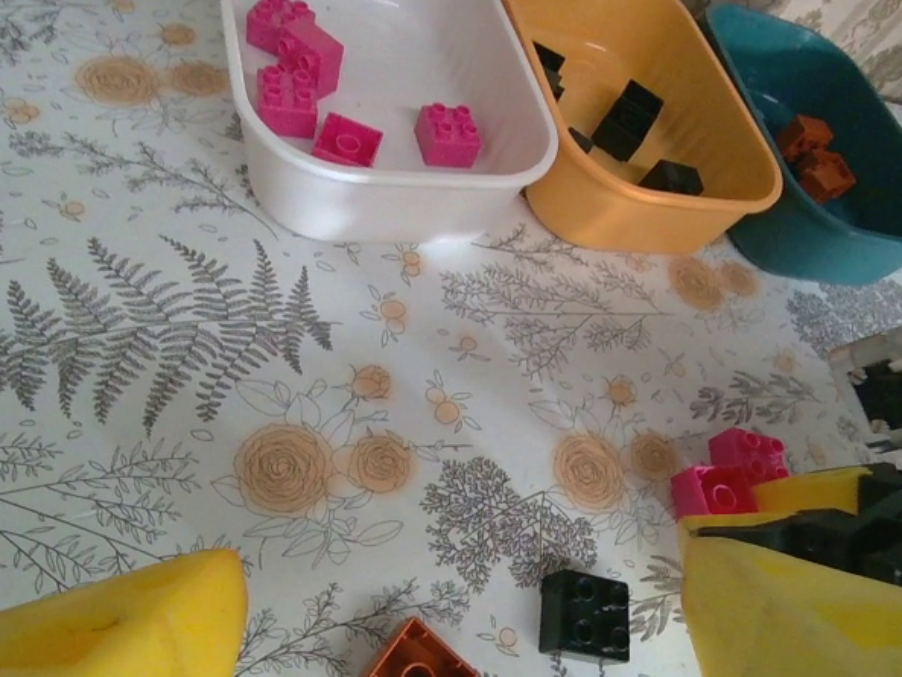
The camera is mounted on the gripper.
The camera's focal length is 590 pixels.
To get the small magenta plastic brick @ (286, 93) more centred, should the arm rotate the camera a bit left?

yes

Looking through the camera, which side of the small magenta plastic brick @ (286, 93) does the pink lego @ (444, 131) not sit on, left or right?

left

